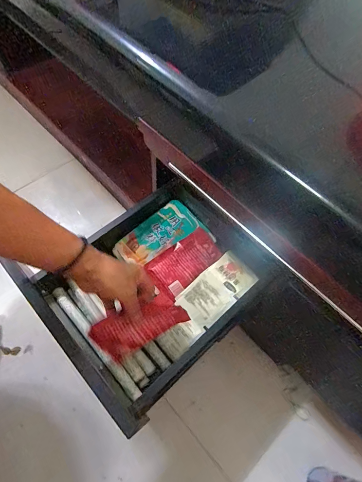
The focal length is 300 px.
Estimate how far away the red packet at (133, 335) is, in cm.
43.3
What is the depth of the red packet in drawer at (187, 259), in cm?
54.3
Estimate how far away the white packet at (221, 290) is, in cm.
49.0
